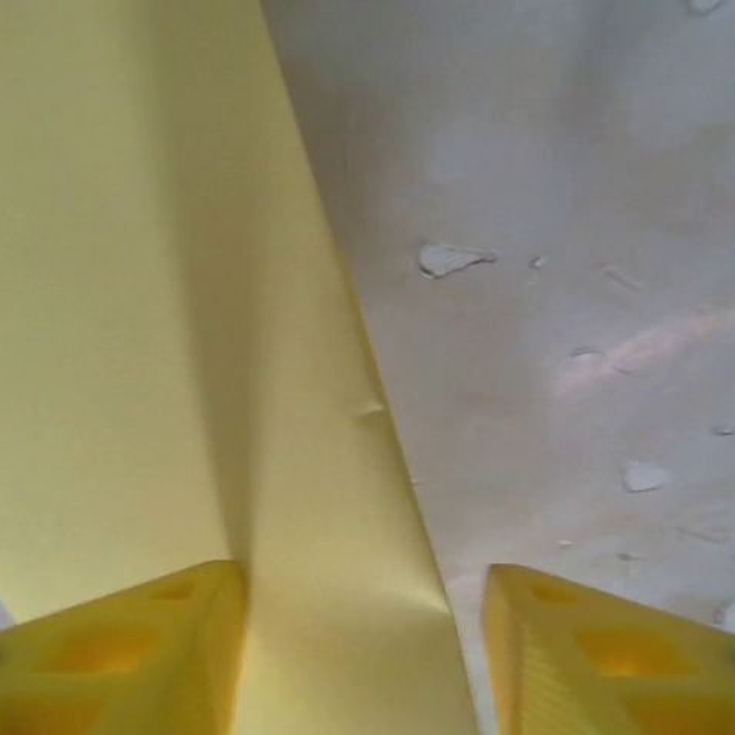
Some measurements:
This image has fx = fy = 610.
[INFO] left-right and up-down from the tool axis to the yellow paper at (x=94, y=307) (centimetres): left: 4.3 and up: 3.9
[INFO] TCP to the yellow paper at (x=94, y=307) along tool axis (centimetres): 2.1
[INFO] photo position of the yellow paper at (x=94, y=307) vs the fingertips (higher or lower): higher
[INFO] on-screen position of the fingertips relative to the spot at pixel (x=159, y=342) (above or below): below
